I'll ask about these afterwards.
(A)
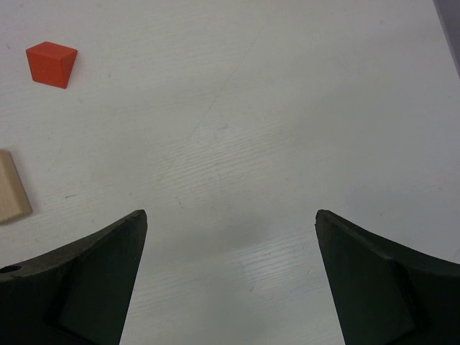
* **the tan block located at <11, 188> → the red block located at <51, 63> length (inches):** 4
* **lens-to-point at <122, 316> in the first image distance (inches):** 5
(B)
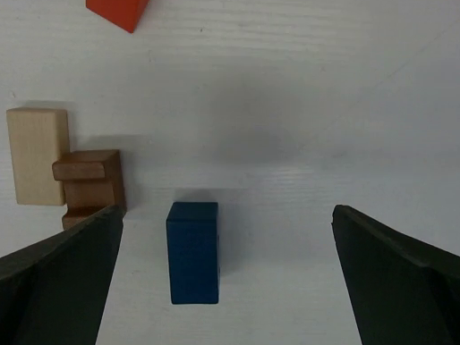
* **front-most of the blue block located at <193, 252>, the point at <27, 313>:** point at <27, 313>
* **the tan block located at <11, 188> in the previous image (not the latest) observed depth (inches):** 9
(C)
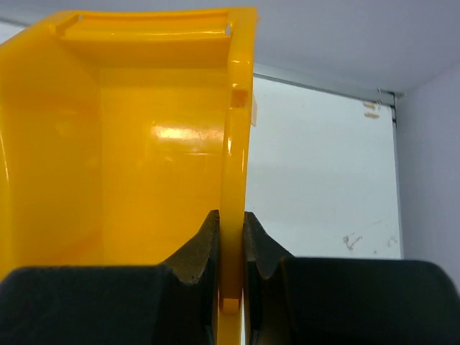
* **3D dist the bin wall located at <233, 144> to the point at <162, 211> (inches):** 4
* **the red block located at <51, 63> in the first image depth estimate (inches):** 9
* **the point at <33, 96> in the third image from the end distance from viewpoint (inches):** 10
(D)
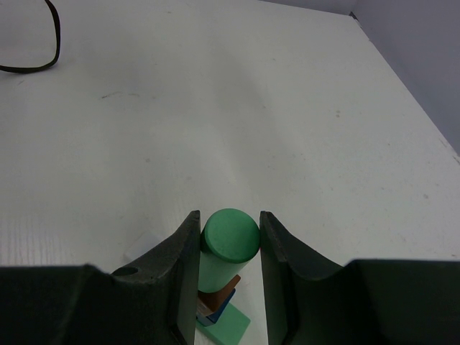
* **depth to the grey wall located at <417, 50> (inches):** 24
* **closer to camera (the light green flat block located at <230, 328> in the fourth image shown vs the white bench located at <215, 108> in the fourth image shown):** light green flat block
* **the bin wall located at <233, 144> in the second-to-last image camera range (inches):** 4
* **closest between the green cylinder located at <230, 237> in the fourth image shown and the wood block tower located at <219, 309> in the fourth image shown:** green cylinder
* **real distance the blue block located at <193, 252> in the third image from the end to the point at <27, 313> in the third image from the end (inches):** 5
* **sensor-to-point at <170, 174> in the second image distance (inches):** 9
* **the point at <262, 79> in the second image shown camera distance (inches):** 8
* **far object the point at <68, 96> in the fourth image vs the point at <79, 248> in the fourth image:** point at <68, 96> in the fourth image
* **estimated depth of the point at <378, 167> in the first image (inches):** 10
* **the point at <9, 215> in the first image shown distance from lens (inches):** 9
